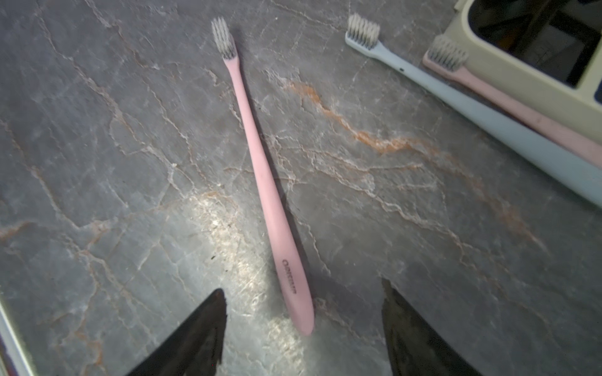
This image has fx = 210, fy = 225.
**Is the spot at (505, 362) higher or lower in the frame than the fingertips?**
lower

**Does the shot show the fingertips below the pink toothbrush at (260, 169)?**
yes

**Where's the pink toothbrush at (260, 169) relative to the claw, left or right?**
left

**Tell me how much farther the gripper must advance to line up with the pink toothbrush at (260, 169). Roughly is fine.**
approx. 0.06m

